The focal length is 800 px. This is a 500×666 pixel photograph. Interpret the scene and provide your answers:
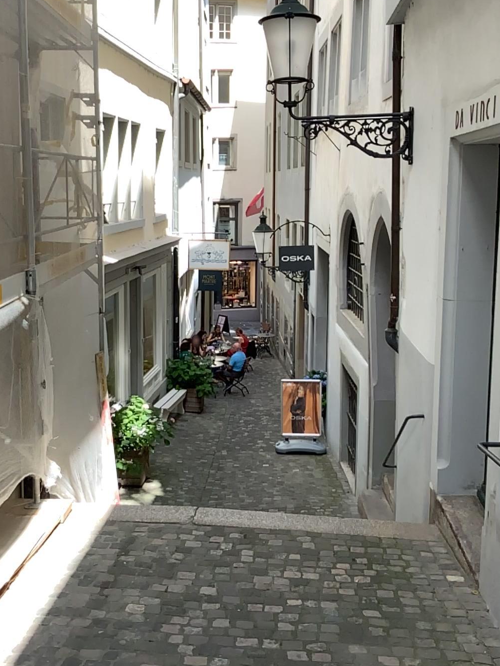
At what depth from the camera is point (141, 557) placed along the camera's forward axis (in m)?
4.71

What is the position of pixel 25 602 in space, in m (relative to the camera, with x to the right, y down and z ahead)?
(-1.11, 1.33, 3.93)

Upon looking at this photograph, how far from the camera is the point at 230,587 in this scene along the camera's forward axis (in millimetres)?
4254

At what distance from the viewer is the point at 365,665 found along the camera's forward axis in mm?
3398

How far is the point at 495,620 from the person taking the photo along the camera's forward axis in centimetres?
380

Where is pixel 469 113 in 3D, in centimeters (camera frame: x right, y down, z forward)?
(119, -120, 437)

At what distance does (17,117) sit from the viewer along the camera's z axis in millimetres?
4765

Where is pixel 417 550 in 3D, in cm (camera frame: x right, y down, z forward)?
(101, 131, 490)

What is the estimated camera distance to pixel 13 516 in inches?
183

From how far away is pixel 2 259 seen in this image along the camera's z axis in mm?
4641

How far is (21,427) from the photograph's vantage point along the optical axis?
4840mm

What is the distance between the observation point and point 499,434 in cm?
376
